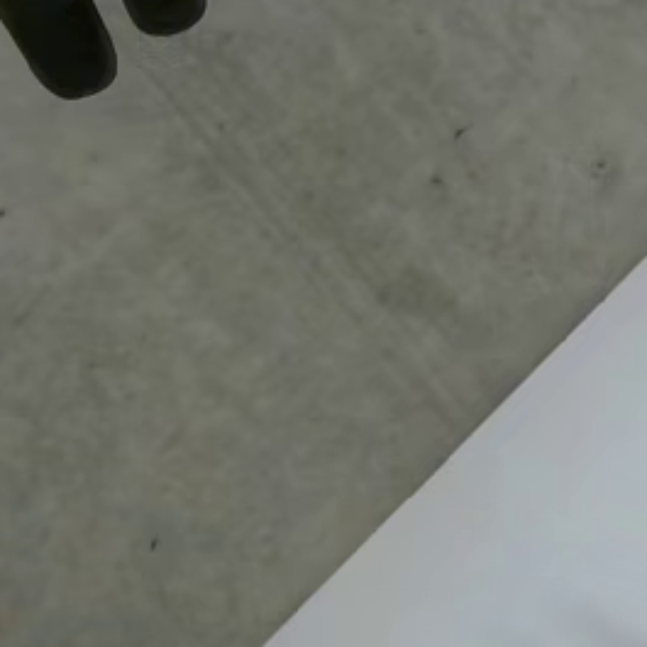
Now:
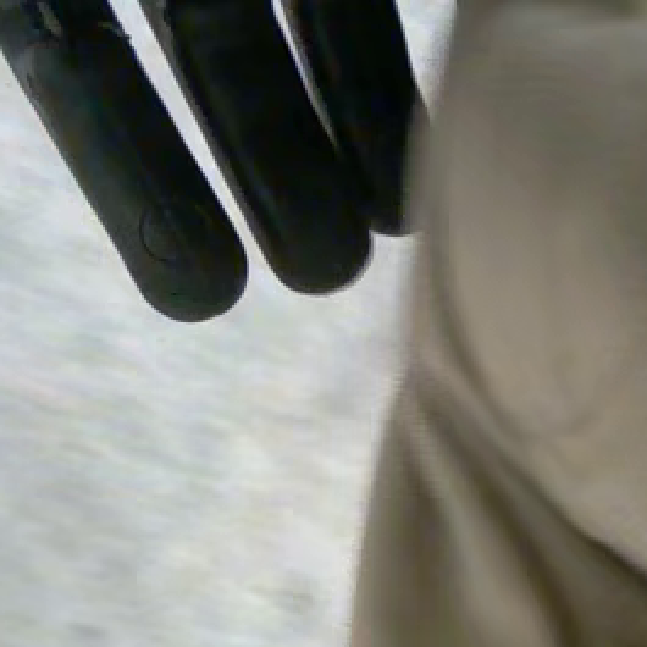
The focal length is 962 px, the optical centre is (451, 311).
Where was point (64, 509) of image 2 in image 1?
[413, 81]
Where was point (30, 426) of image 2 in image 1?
[382, 9]
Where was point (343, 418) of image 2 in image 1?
[645, 11]
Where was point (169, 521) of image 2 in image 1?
[497, 96]
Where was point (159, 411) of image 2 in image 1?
out of view
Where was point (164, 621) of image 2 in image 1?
[496, 179]
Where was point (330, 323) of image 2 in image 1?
out of view
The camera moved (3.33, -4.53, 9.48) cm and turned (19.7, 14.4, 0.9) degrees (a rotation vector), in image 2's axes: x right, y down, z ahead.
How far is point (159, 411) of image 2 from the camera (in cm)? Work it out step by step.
Match in image 1: out of view, so can't triangulate
Depth ≈ 63.2 cm
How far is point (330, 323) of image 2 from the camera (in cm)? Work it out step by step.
Match in image 1: out of view, so can't triangulate
Depth ≈ 73.2 cm
